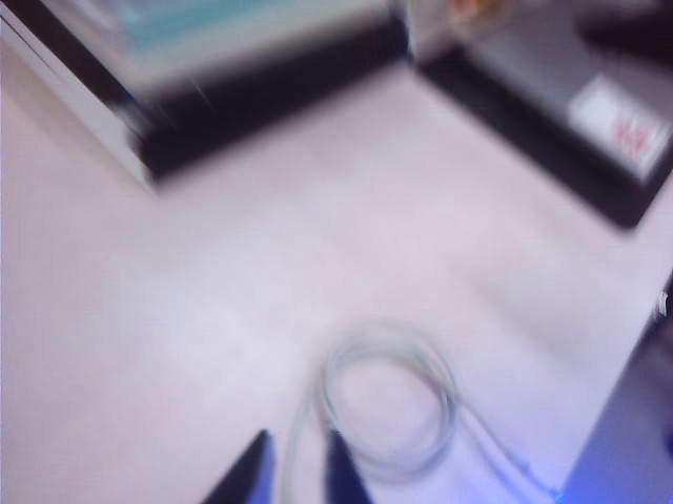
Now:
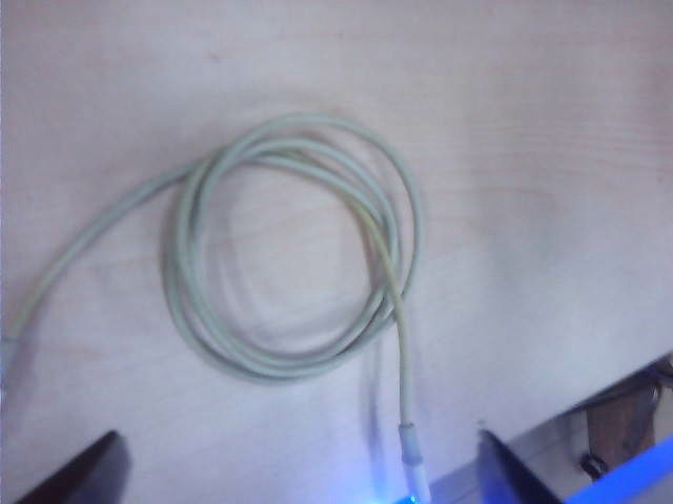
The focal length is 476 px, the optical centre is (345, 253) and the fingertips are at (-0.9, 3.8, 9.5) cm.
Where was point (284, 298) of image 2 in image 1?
[395, 427]
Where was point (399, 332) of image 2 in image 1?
[468, 408]
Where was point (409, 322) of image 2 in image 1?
[470, 399]
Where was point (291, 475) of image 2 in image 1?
out of view
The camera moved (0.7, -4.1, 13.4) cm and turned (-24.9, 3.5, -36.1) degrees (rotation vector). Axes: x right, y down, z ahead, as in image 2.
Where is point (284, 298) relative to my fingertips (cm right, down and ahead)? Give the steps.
In image 1: (395, 427)
Lens distortion: small
Without the rotation = (395, 427) rotated by (24.9, -3.5, 36.1) degrees = (321, 213)
Shift in y = 213 - 298 = -85 px
Pixels from centre = 213 - 253 = -40 px
Depth = (focal length * move down - pixels from centre * move ahead) / shift = (476 * (-4.1) - (-40) * 13.4) / (-85) = (-1951.6 - (-536)) / (-85) = -1415.6 / (-85) = 16.7 cm
Right of the camera = (x - centre x) * depth / focal length = (284 - 345) * 16.7 / 476 = -2.1 cm
Down from the camera = (y - centre y) * depth / focal length = (298 - 253) * 16.7 / 476 = 1.6 cm
Offset = (right, down, depth) - fingertips = (-2.1, 1.6, 16.7) - (-0.9, 3.8, 9.5) = (-1.2, -2.2, 7.2) cm
Between the fingers? no
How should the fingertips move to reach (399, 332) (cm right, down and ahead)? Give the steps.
In image 1: (468, 408)
Lens distortion: small
Without the rotation = (468, 408) rotated by (24.9, -3.5, 36.1) degrees = (387, 239)
Shift in y = 239 - 332 = -93 px
Pixels from centre = 239 - 253 = -14 px
Depth = (focal length * move down - pixels from centre * move ahead) / shift = (476 * (-4.1) - (-14) * 13.4) / (-93) = (-1951.6 - (-187.6)) / (-93) = -1764 / (-93) = 19.0 cm
Right of the camera = (x - centre x) * depth / focal length = (399 - 345) * 19.0 / 476 = 2.2 cm
Down from the camera = (y - centre y) * depth / focal length = (332 - 253) * 19.0 / 476 = 3.2 cm
Offset = (right, down, depth) - fingertips = (2.2, 3.2, 19.0) - (-0.9, 3.8, 9.5) = (3.1, -0.6, 9.5) cm
Between the fingers? no
